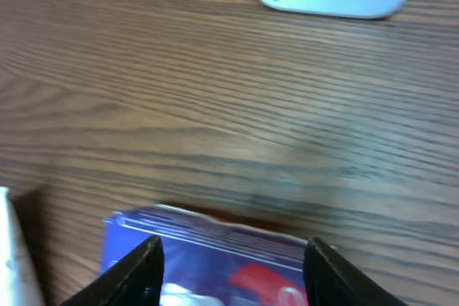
In this image, the white barcode scanner sits on the gripper's right.
Moving straight along its axis, the tool tip reaches the level of the white barcode scanner after 121 millimetres.
